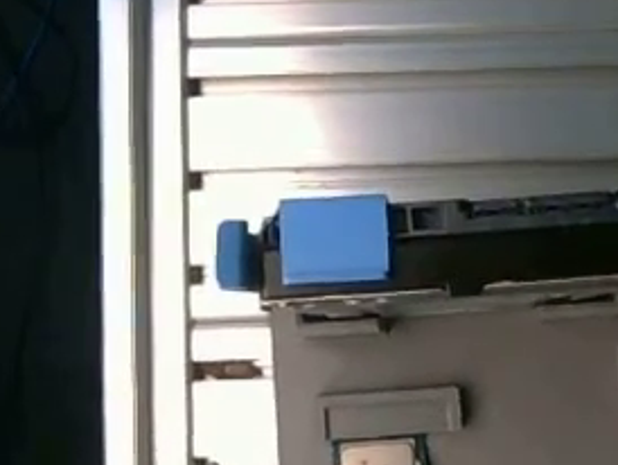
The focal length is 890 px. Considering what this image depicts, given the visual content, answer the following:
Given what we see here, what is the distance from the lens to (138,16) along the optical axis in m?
0.40

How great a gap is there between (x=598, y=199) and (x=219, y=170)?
206 mm

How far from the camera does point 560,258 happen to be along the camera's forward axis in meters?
0.21

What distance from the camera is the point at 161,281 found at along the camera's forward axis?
0.39 metres

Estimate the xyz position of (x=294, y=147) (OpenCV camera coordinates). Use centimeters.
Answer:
(-0.5, -3.5, 38.4)

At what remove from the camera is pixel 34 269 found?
1240 millimetres

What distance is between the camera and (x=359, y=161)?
37.9 centimetres

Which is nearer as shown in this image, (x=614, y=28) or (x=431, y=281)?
(x=431, y=281)

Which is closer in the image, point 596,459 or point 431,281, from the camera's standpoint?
point 431,281

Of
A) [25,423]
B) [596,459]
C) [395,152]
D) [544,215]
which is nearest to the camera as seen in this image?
[544,215]

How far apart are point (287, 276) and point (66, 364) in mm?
1061

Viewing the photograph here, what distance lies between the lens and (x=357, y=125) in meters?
0.38

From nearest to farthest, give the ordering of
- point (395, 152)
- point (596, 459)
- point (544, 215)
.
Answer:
point (544, 215) < point (596, 459) < point (395, 152)

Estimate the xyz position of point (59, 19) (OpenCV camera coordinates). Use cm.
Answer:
(-32.6, -28.4, 127.7)

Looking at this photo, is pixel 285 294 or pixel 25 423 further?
pixel 25 423

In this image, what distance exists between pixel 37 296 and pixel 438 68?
37.81 inches

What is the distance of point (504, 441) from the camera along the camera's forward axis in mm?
351

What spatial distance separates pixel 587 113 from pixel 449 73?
0.06 meters

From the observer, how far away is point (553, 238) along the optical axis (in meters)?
0.21

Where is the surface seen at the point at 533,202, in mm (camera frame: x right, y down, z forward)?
(55, -8, 215)

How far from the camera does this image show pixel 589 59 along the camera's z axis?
367mm

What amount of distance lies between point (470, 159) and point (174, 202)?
12.5 centimetres

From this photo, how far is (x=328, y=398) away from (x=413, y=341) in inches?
1.62
